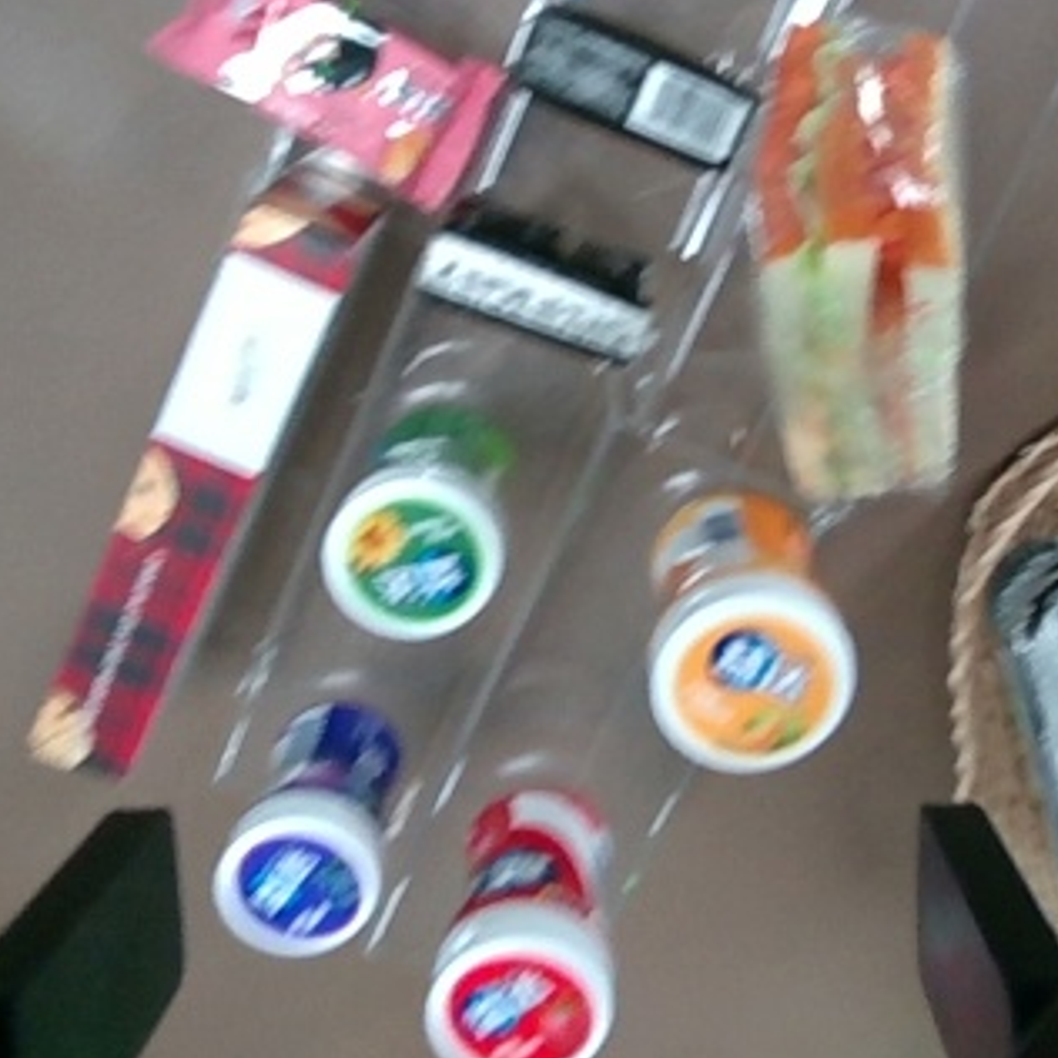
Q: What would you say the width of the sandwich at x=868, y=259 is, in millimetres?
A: Just about 46 millimetres.
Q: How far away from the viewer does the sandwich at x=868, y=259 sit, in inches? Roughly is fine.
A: 12 inches or so.
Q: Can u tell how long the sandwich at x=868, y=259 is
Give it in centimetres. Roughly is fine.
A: That's around 15 centimetres.
